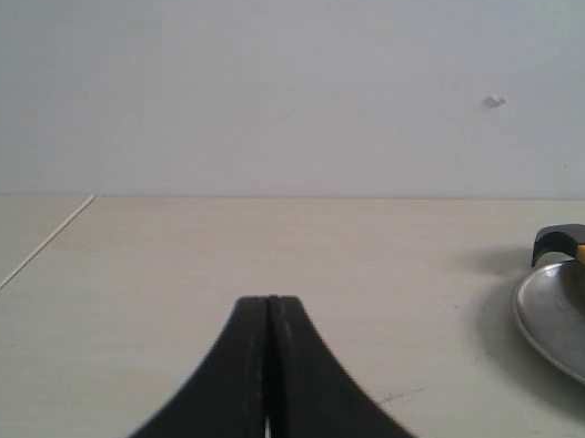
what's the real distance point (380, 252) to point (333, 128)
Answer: 17.3 centimeters.
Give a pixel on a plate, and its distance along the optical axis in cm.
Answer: (568, 322), 46.3 centimeters
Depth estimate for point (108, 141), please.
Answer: 69.9 centimeters.
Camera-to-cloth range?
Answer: Not visible.
